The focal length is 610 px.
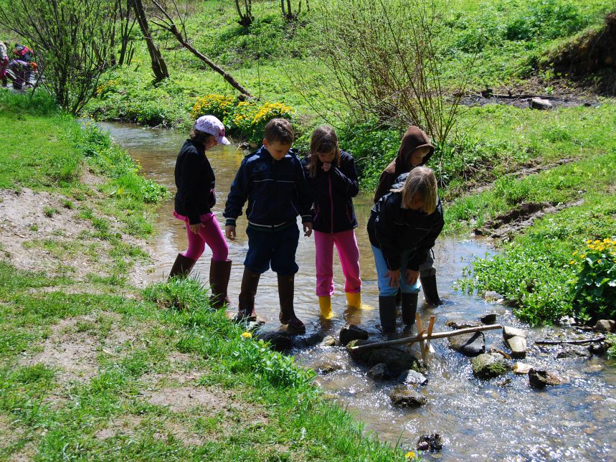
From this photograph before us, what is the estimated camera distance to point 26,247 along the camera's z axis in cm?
661

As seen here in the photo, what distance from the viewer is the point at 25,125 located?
1152 centimetres

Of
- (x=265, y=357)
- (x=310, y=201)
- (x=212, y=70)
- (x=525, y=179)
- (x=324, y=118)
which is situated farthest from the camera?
(x=212, y=70)

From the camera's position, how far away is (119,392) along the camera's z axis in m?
3.77

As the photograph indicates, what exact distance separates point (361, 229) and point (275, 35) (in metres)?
22.8

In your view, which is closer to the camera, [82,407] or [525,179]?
[82,407]

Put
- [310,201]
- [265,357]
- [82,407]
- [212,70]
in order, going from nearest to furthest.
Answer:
[82,407] → [265,357] → [310,201] → [212,70]

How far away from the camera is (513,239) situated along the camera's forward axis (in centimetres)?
798

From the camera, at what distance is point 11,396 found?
349 cm

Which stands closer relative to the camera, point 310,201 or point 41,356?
point 41,356

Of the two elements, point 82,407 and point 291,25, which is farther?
point 291,25

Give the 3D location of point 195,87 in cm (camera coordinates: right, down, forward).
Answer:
(-422, -539, 2278)

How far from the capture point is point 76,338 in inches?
172

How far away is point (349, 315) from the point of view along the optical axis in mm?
6269

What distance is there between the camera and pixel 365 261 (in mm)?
7914

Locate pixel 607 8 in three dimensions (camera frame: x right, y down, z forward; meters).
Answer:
(7.70, -5.73, 15.81)

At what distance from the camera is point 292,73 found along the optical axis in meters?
16.7

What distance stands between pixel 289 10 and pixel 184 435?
3307 cm

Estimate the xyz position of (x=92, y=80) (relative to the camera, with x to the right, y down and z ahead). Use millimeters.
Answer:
(-5303, -3704, 14947)

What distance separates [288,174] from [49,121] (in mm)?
8692

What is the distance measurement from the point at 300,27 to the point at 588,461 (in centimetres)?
1324

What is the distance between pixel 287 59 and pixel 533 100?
19.2 feet

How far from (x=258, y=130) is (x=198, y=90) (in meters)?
7.59
